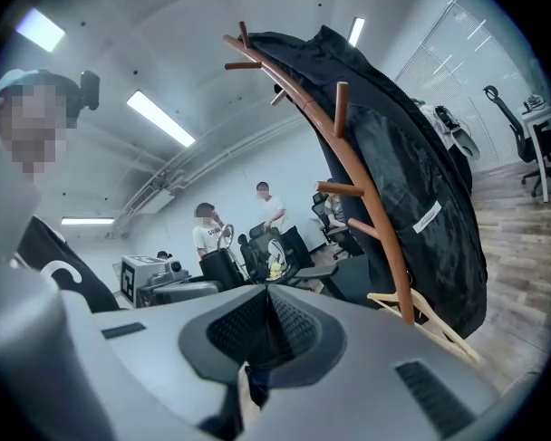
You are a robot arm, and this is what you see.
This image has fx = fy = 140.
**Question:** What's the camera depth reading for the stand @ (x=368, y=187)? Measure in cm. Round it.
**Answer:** 22 cm.

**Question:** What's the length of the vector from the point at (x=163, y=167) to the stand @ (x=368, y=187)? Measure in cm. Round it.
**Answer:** 323 cm.

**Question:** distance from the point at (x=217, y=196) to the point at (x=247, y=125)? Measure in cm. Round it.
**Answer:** 183 cm.

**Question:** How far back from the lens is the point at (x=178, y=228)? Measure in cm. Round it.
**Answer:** 318 cm.

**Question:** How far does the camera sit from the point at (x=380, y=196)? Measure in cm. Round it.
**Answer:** 21 cm.

